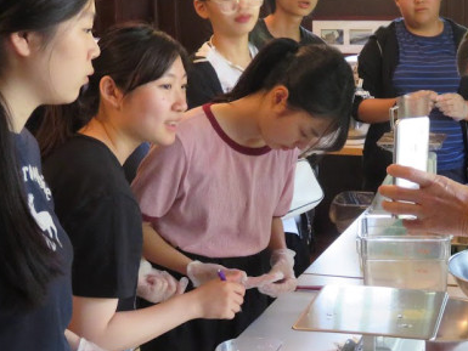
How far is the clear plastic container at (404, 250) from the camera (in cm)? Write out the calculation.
Edges: (358, 252), (450, 252)
True span ≈ 20.0 cm
Span in the image = 450 − 358 = 92 px
Focal length ≈ 800 px
Depth = focal length × true span ÷ span in the image = 800 × 20.0 ÷ 92 = 173.9 cm
